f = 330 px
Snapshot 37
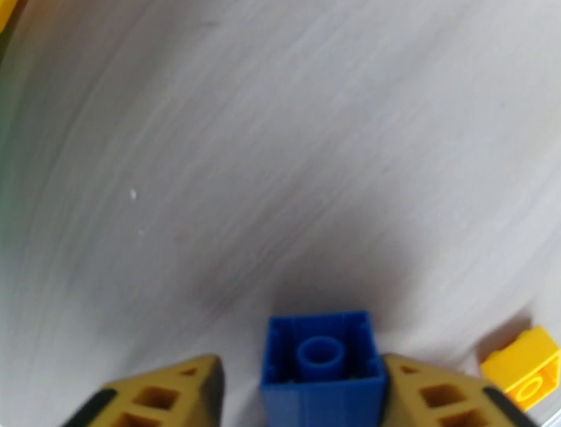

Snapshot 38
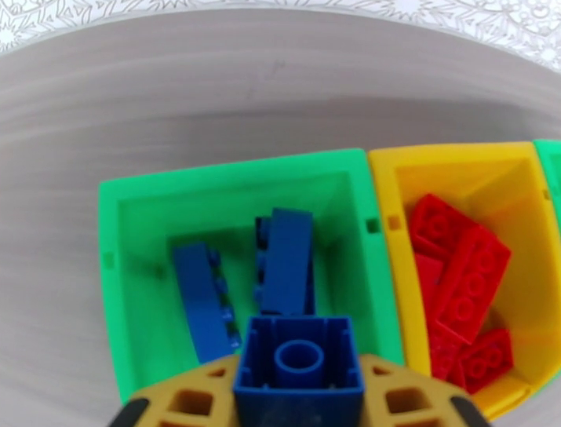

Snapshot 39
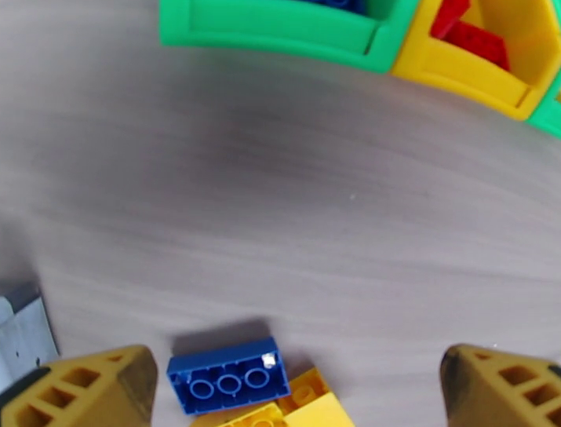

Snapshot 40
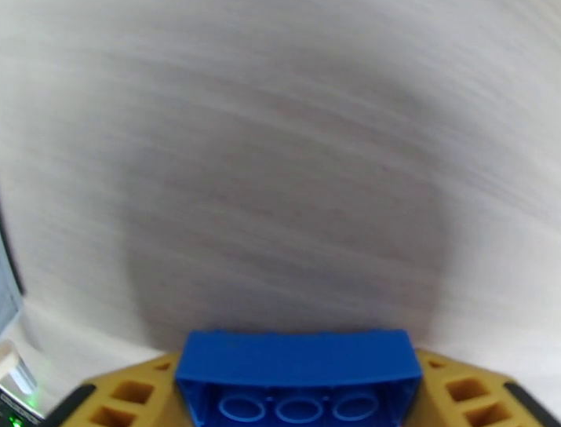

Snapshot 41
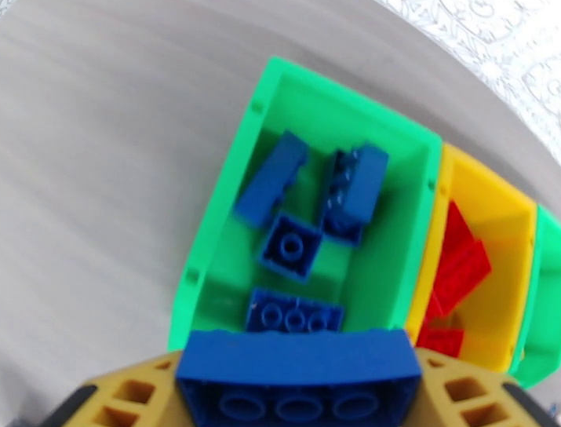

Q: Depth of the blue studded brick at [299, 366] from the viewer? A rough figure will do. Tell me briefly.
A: Roughly 0.07 metres.
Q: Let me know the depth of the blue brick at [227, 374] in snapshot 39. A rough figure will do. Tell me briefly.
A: Depth: 0.16 metres.
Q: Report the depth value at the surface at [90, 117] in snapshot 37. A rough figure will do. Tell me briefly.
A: Maybe 0.08 metres.
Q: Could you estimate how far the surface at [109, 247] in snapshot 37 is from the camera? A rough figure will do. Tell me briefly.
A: Roughly 0.10 metres from the viewpoint.
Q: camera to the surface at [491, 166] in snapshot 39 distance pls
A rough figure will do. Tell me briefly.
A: 0.21 metres from the camera.
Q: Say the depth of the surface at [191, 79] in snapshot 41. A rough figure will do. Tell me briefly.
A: 0.24 metres, roughly.
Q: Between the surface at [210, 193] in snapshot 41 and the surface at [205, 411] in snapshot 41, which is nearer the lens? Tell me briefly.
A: The surface at [205, 411] in snapshot 41 is the nearer one.
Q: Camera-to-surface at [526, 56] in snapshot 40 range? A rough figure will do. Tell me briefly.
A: Roughly 0.06 metres.
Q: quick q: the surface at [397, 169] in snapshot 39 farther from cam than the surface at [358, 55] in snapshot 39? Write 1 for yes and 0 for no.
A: 1
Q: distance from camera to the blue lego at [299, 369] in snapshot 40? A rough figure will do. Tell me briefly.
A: That's 0.07 metres.
